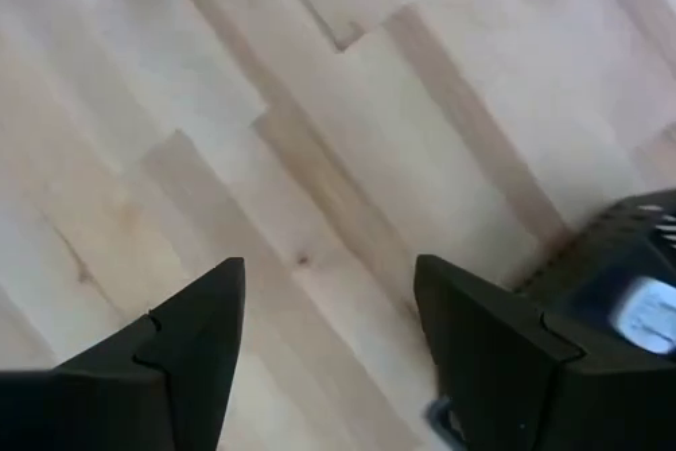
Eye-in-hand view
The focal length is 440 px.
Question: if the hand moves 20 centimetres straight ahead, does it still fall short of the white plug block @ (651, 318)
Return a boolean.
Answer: False

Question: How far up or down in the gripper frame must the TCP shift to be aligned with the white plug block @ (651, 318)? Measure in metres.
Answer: It's 0.059 metres down in the gripper's frame.

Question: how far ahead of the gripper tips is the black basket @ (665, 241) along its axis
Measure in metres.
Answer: About 0.104 metres along the axis.

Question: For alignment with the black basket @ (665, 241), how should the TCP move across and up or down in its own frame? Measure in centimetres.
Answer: It's 17.6 centimetres to the right and 3.8 centimetres down in the gripper's frame.

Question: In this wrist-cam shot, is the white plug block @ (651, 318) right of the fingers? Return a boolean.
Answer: True

